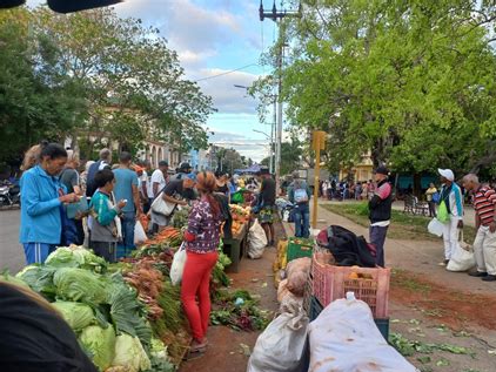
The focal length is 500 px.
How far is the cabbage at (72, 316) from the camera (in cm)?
323.0
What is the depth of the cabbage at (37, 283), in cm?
353.5
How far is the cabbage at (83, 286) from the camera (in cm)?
346.7
